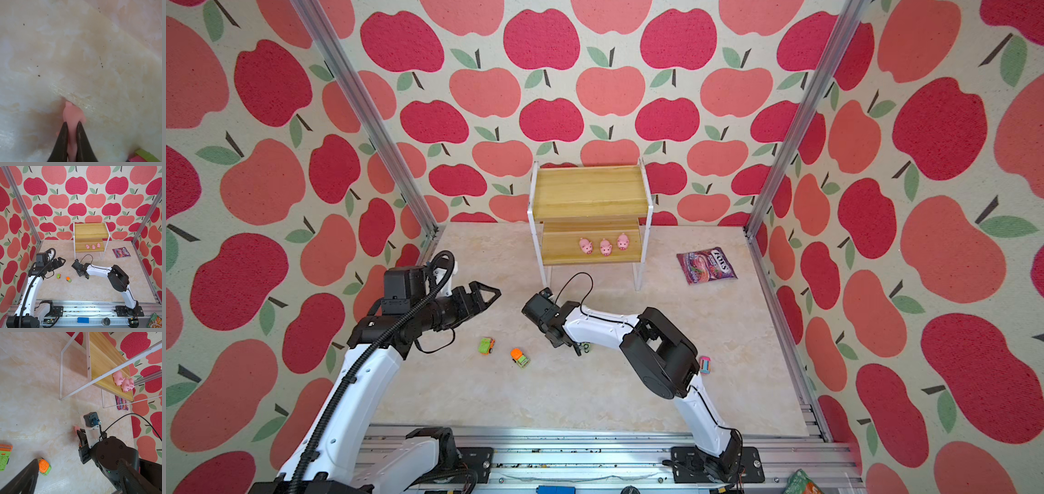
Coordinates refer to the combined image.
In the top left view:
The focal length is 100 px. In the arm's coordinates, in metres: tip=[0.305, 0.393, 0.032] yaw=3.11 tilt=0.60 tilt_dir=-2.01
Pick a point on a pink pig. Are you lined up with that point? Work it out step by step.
Pink pig: at (73, 114)
Where the gripper would land if it went straight down: (66, 119)
Offset right in the image ≈ 0.005 m
Offset up in the image ≈ 0.009 m
Image right, in the arm's axes = (cos(yaw), sin(yaw)) = (cos(3.11), sin(3.11)) = (-1.000, 0.032)
Image up, in the arm's axes = (-sin(yaw), cos(yaw)) = (-0.032, -1.000)
Move = offset right * image right + offset up * image up = 0.005 * (-1.000, 0.032) + 0.009 * (-0.032, -1.000) = (-0.005, -0.009) m
New position = tip + move = (0.305, 0.393) + (-0.005, -0.009) = (0.300, 0.384) m
Distance to move = sqrt((-0.005)^2 + (-0.009)^2) = 0.010 m
Lined up (within 0.02 m)? 0.010 < 0.02, so yes
